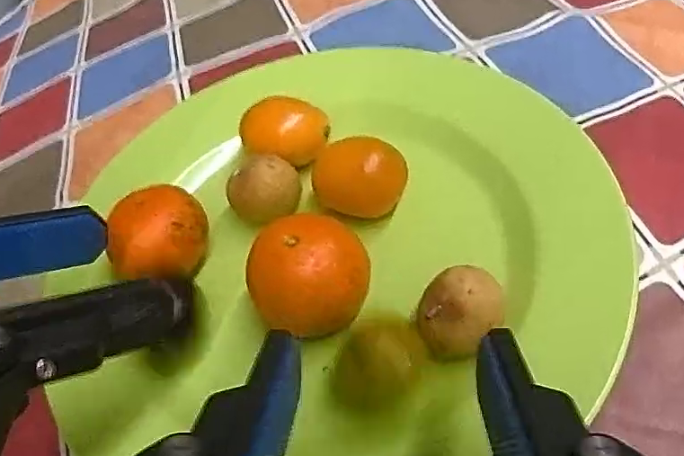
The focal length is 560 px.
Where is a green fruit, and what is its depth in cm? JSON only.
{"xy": [382, 355], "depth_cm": 14.5}
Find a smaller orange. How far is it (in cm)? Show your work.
Pixel: (358, 177)
Edge pixels: (316, 162), (403, 190)
Apparent size = √((403 − 316)² + (190 − 162)²) = 91 px
True size ≈ 3.3 cm
Distance from the camera = focal length × true size ÷ apparent size = 560 × 3.3 ÷ 91 = 20.3 cm
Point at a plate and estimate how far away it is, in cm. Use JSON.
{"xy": [512, 193], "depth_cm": 20.2}
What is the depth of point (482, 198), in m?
0.209
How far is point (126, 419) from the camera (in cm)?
15.4
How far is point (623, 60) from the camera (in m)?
0.266
